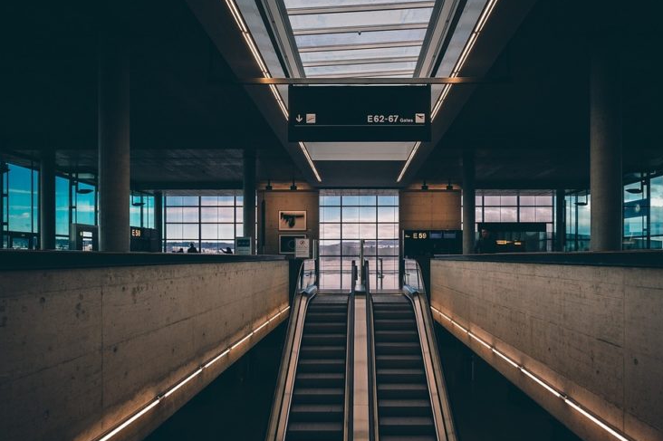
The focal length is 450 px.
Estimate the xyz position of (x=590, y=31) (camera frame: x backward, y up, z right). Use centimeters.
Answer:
(-772, 331, 457)

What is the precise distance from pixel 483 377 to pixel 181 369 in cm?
1016

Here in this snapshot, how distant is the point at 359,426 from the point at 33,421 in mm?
5488

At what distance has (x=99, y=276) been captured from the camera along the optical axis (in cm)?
469

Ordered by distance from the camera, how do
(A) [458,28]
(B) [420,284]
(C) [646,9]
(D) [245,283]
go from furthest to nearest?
(B) [420,284] > (D) [245,283] > (A) [458,28] > (C) [646,9]

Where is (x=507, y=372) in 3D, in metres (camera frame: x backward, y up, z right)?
(-7.64, -2.73, 3.16)

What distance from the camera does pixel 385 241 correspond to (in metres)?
28.6

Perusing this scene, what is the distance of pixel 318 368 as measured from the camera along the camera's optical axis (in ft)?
32.8

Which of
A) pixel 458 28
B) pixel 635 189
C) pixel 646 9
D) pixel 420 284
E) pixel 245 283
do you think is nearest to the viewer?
pixel 646 9

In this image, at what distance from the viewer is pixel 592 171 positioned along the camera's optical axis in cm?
861

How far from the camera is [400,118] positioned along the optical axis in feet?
25.7

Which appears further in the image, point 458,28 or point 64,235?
point 64,235

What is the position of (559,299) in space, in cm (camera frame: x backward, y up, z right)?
(-601, -111, 321)

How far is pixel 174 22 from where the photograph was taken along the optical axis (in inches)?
315

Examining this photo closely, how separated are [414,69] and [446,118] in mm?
1895

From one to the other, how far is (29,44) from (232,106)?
14.6 ft

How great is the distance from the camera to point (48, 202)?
18.9 meters

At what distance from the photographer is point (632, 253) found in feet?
14.7

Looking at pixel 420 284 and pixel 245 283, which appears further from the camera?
pixel 420 284

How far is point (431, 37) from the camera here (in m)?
9.47

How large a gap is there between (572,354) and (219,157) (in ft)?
53.6

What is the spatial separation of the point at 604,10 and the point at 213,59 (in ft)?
23.3

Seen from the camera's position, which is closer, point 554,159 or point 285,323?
point 285,323
